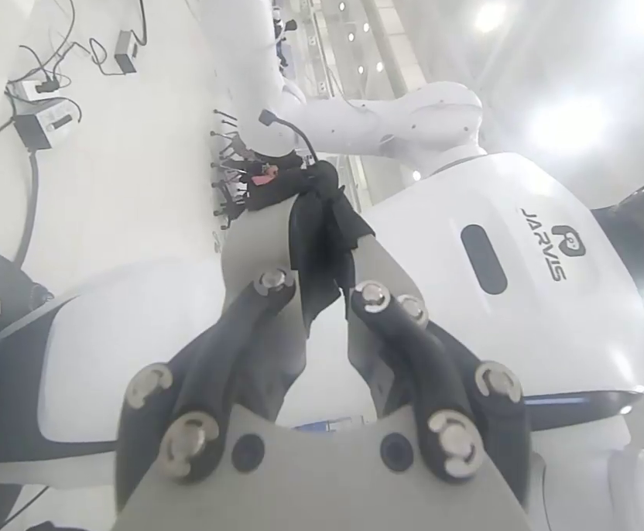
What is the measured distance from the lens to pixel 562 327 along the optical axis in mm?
304

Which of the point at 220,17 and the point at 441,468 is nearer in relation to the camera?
the point at 441,468

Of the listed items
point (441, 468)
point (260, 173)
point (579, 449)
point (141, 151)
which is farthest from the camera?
point (260, 173)

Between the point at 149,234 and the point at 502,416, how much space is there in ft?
8.256

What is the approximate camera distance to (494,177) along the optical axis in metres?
0.361

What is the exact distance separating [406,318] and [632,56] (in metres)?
4.745

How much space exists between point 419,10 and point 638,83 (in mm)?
3322

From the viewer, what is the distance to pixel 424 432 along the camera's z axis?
0.217 feet

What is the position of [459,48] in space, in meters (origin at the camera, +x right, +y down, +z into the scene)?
(2.112, -3.341, 4.719)

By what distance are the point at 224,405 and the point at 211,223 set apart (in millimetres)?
4008

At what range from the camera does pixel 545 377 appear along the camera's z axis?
0.316 meters

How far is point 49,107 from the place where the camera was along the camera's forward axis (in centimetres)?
128.4

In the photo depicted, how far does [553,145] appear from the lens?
13.569 ft

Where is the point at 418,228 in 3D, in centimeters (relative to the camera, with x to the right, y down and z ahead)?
(10.5, -4.3, 36.9)

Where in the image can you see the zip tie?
(293,128)

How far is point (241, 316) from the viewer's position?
0.084m

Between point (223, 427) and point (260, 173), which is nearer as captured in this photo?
point (223, 427)

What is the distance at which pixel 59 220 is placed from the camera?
144.9 cm
